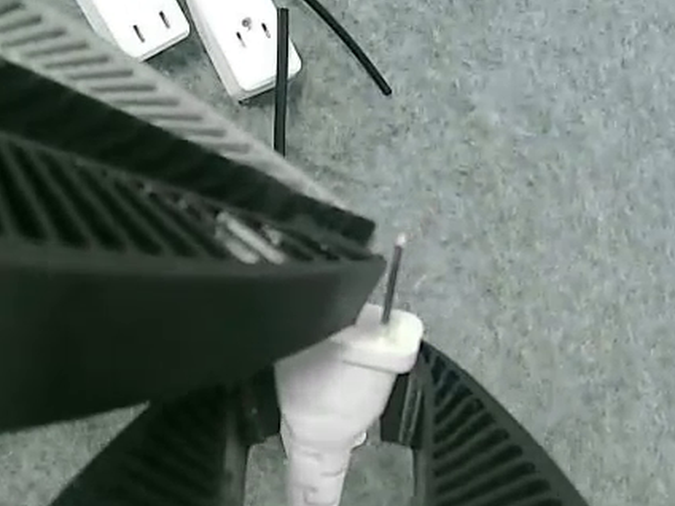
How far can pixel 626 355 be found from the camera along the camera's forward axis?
0.377m

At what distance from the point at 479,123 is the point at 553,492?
28.9 centimetres

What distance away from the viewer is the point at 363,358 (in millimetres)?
123

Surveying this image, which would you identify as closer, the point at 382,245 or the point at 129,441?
the point at 129,441

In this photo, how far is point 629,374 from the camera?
37.6 cm

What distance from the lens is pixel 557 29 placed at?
0.388 metres

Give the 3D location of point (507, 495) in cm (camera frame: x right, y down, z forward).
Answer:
(2.2, 3.1, 9.3)

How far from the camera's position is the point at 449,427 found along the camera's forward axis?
0.352 feet

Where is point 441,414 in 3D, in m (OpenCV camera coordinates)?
(0.016, 0.025, 0.111)

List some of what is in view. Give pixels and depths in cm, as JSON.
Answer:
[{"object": "white two-prong plug", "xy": [336, 417], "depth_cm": 12.6}]

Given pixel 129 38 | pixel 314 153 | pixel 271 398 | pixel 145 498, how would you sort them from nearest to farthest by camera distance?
1. pixel 145 498
2. pixel 271 398
3. pixel 129 38
4. pixel 314 153

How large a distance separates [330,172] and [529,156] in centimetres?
11.2

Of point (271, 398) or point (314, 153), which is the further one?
point (314, 153)

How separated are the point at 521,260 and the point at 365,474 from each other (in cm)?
13.1

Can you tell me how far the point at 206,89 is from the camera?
29.9cm

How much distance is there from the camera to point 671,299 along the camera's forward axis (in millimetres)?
393

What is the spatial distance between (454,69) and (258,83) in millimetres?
116

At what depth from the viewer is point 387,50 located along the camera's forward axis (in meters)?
0.346
